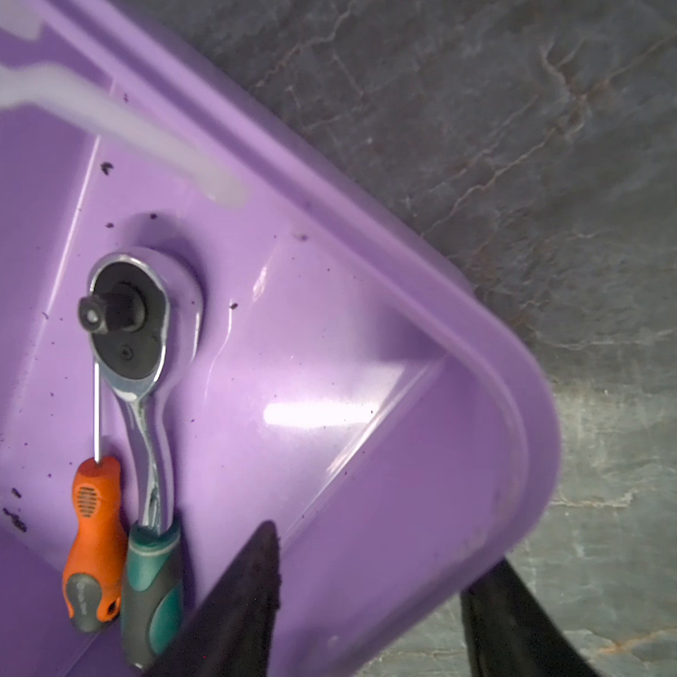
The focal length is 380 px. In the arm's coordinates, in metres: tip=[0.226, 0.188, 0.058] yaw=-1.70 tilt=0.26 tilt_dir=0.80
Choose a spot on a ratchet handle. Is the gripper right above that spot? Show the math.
Ratchet handle: pixel (151, 616)
Going straight down, the gripper lands at: (388, 462)
Error right in the picture ≈ -0.101 m
Error up in the picture ≈ -0.084 m
Picture right, in the arm's axes = (cos(yaw), sin(yaw)) = (cos(-1.70), sin(-1.70)) = (-0.129, -0.992)
Picture up, in the arm's axes = (-sin(yaw), cos(yaw)) = (0.992, -0.129)
Move = error right · picture right + error up · picture up = -0.101 · (-0.129, -0.992) + (-0.084) · (0.992, -0.129) = (-0.070, 0.111) m
Target = tip + move = (0.226, 0.188) + (-0.070, 0.111) = (0.156, 0.299) m
Distance to move = √((-0.070)² + 0.111²) = 0.131 m
Lined up (within 0.02 m)? 0.131 ≥ 0.02, so no
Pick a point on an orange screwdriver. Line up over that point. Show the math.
Orange screwdriver: pixel (98, 551)
Going straight down, the gripper lands at: (388, 462)
Error right in the picture ≈ -0.124 m
Error up in the picture ≈ -0.056 m
Picture right, in the arm's axes = (cos(yaw), sin(yaw)) = (cos(-1.70), sin(-1.70)) = (-0.129, -0.992)
Picture up, in the arm's axes = (-sin(yaw), cos(yaw)) = (0.992, -0.129)
Move = error right · picture right + error up · picture up = -0.124 · (-0.129, -0.992) + (-0.056) · (0.992, -0.129) = (-0.040, 0.130) m
Target = tip + move = (0.226, 0.188) + (-0.040, 0.130) = (0.186, 0.318) m
Distance to move = √((-0.040)² + 0.130²) = 0.136 m
Lined up before moving (within 0.02 m)? 0.136 ≥ 0.02, so no
